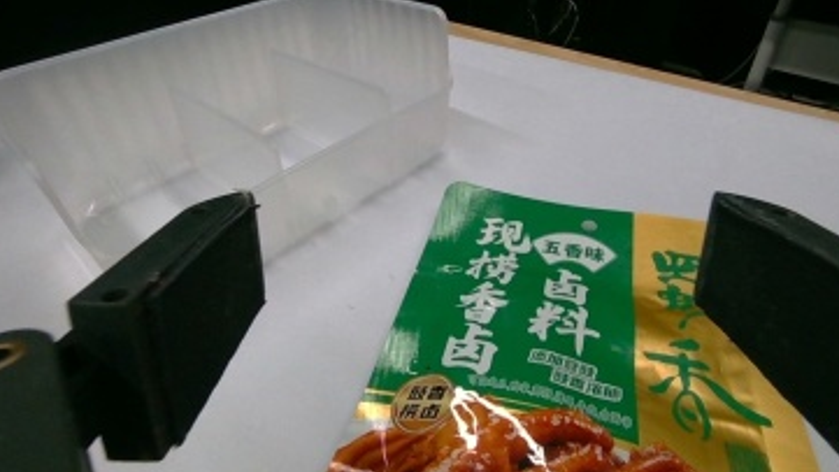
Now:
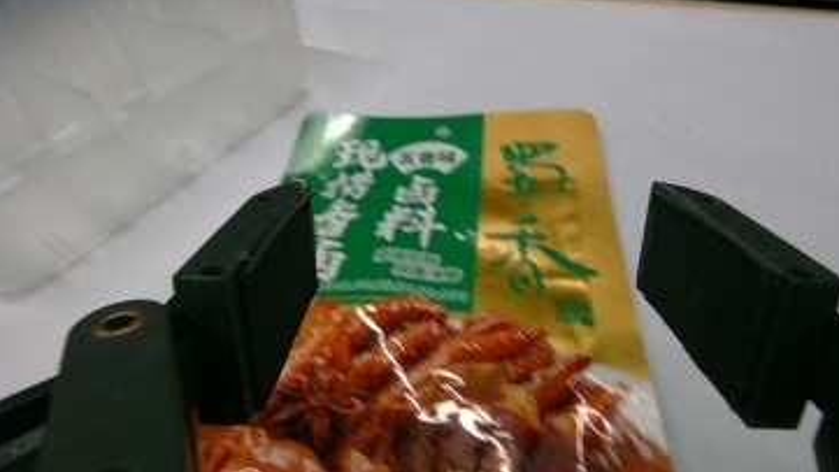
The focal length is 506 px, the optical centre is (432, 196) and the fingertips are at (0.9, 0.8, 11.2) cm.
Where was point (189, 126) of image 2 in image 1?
[339, 177]
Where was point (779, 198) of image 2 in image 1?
out of view
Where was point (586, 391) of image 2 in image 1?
out of view
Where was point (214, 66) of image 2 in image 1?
[375, 124]
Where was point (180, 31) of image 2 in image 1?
[340, 81]
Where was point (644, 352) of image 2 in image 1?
out of view
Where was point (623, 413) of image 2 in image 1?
out of view
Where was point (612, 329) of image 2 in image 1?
out of view
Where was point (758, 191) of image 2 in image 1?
out of view
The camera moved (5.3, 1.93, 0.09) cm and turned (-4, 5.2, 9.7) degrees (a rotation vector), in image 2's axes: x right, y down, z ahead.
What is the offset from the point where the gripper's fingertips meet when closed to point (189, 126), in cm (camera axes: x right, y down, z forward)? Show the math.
Match in image 1: (339, 177)
Lens distortion: small
Corrected for the turn = (339, 177) rotated by (4, -5.2, -9.7) degrees = (285, 161)
Parallax in x = 285 - 189 = 96 px
Pixels from centre = 285 - 432 = -147 px
Depth = (focal length × move right - pixels from centre × move ahead) / parallax = (506 × 5.3 - (-147) × 0.09) / 96 = (2681.8 - (-13.23)) / 96 = 2695.03 / 96 = 28.1 cm
Right of the camera = (x - centre x) × depth / focal length = (189 - 432) × 28.1 / 506 = -13.5 cm
Down from the camera = (y - centre y) × depth / focal length = (126 - 196) × 28.1 / 506 = -3.9 cm
From the fingertips = (right, down, depth) - fingertips = (-13.5, -3.9, 28.1) - (0.9, 0.8, 11.2) = (-14.4, -4.7, 16.9) cm
If I closed now, would that point be between the fingertips? no
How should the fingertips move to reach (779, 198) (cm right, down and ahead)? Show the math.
Match in image 1: out of view, so can't triangulate
Estimated depth ≈ 23.0 cm
Right of the camera ≈ 16.0 cm
Down from the camera ≈ 0.1 cm
From the fingertips = (right, down, depth) - fingertips = (16.0, 0.1, 23.0) - (0.9, 0.8, 11.2) = (15.1, -0.7, 11.8) cm
If I closed now, would that point be between the fingertips? no
